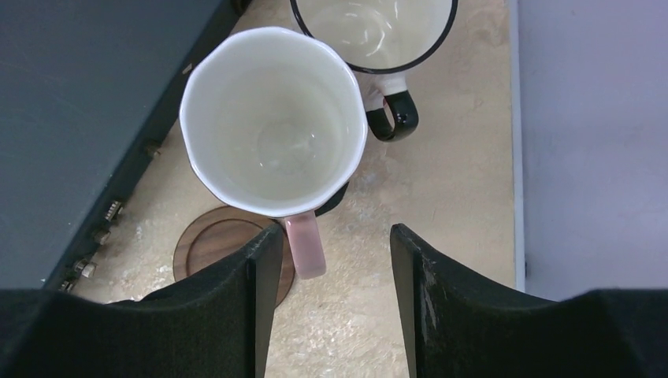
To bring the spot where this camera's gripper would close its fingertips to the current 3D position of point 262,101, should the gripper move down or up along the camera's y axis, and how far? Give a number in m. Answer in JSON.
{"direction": "up", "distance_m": 0.066}

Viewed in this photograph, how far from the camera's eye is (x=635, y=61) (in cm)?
22.5

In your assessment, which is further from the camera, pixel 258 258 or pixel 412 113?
pixel 412 113

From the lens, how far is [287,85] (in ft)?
0.588

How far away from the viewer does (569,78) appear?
27.6cm

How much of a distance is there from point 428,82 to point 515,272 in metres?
0.177

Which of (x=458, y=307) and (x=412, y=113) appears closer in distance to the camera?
(x=458, y=307)

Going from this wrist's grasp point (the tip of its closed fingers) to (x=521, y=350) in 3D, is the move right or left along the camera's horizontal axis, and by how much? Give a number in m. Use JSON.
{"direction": "right", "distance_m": 0.028}

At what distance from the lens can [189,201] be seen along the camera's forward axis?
25.7 centimetres

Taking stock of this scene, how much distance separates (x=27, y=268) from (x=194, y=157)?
5.99 inches

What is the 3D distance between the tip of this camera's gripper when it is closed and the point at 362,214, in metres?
0.125

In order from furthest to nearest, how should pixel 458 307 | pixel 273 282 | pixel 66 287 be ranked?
pixel 66 287 > pixel 273 282 > pixel 458 307

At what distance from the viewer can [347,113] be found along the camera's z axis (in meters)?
0.166

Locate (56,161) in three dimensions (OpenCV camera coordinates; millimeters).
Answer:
(-173, -20, 205)

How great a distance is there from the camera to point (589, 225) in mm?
262

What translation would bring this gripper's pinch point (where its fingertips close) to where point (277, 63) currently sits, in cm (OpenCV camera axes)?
(-2.8, -7.7, 1.1)

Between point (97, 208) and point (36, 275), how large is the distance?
0.051 metres

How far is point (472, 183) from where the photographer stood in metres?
0.285

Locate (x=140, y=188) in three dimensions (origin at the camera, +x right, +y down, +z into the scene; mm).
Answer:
(-148, -5, 252)

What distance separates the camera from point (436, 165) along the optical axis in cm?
28.1

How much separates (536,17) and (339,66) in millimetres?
259

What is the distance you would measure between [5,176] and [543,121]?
1.310 ft

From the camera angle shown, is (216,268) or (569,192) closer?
(216,268)

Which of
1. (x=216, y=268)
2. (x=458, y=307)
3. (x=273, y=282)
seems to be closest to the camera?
(x=458, y=307)

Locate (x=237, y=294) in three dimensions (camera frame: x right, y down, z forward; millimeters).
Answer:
(-25, 24, 82)

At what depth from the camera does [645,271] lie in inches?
8.73

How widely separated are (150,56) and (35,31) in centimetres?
6.6
